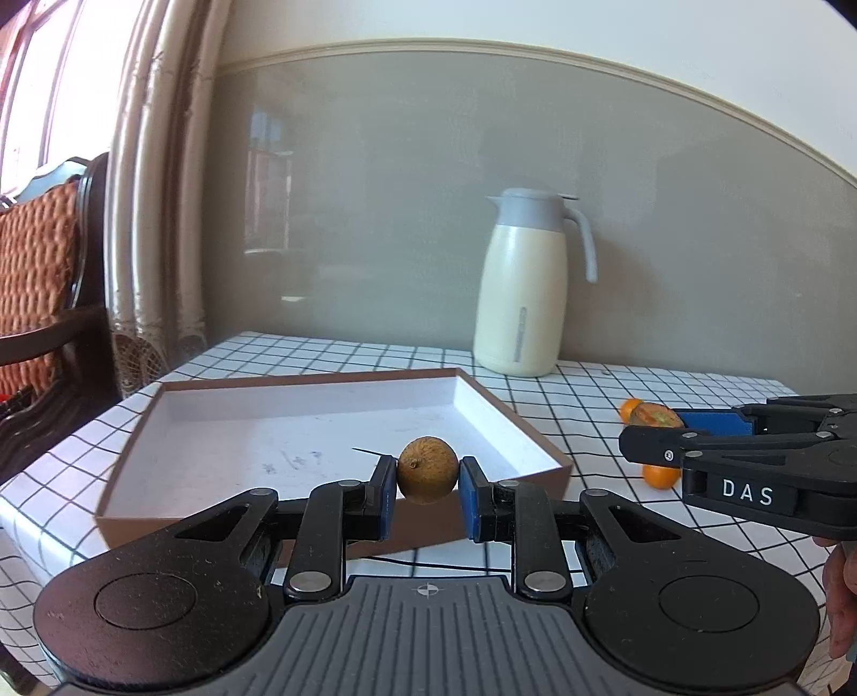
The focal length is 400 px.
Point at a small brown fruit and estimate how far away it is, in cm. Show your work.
Location: (427, 469)
Opposite edges: (427, 437), (427, 504)
Size in the image = 504 - 437 = 67 px
Actual size ≈ 2.5 cm
Distance from the camera = focal length · actual size / size in the image = 400 · 2.5 / 67 = 14.9 cm
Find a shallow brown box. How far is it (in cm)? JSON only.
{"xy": [207, 440], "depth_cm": 34.1}
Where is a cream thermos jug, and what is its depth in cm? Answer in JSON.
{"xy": [525, 274], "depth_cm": 53.7}
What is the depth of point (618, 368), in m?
0.66
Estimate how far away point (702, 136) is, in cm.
54.3
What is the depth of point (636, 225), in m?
0.62
